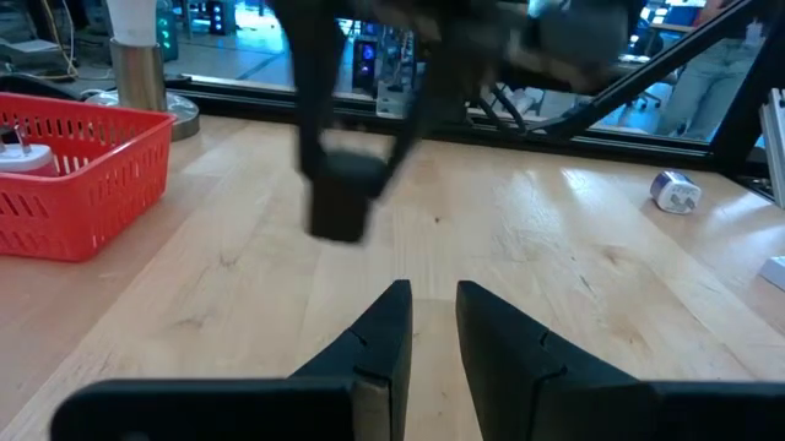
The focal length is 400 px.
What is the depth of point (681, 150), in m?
0.502
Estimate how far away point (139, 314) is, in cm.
19.1
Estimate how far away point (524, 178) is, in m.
0.404
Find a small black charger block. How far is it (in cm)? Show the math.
Pixel: (347, 183)
Opposite edges: (334, 240), (354, 154)
Span in pixels = sqrt((354 - 334)^2 + (240 - 154)^2) = 88 px
Actual span: about 4.2 cm
Distance from the camera = focal length * actual span / span in pixels = 400 * 4.2 / 88 = 19.1 cm
